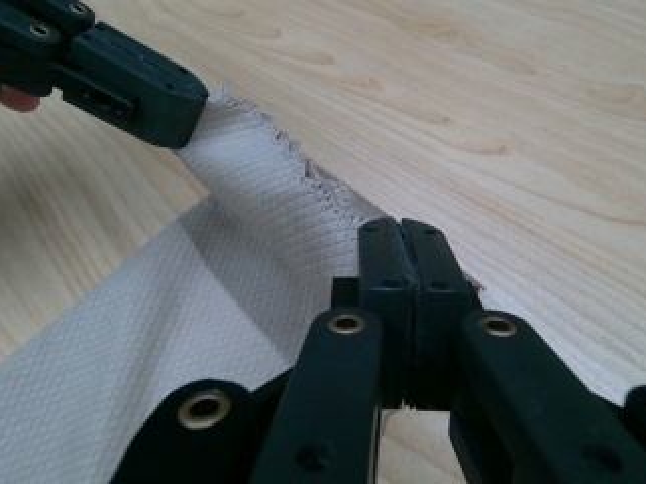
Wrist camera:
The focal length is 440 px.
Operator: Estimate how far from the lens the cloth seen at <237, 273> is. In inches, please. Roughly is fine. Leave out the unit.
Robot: 7
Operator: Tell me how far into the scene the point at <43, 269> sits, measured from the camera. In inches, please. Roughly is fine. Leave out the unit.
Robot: 8
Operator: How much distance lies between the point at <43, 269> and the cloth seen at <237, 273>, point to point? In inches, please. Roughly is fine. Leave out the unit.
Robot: 4
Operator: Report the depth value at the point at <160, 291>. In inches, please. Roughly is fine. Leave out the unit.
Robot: 7
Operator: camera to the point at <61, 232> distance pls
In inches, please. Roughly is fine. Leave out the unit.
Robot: 9
